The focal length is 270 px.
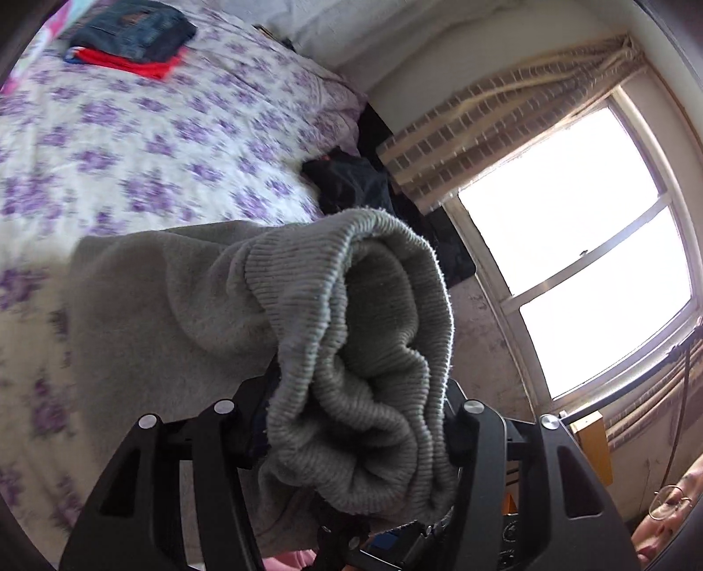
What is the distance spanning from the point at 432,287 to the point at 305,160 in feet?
1.921

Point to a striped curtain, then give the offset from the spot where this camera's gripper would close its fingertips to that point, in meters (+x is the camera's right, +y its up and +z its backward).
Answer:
[496, 114], offset (0.475, 0.595, -0.505)

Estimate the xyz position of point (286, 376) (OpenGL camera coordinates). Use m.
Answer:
(-0.016, -0.023, -0.067)

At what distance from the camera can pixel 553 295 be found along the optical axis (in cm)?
83.2

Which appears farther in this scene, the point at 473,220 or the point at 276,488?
the point at 473,220

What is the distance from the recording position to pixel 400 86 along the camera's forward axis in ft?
2.708

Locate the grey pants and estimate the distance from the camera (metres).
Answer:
(351,351), 0.081 metres

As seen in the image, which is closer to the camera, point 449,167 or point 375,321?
point 375,321

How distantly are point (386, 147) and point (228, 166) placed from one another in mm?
610

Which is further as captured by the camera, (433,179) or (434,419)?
(433,179)

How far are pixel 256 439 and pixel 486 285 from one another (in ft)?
3.475

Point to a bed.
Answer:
(131, 145)

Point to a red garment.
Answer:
(131,66)

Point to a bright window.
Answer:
(584, 245)

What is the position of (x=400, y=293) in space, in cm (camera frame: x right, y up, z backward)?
(1.6, -0.1, -8.1)

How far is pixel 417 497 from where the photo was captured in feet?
0.199

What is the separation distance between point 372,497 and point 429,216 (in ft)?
3.210

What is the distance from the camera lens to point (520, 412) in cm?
85.6

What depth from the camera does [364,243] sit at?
7.6 centimetres

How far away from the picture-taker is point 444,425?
76 mm

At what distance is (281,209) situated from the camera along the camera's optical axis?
41.5 centimetres

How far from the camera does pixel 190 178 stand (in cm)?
28.0
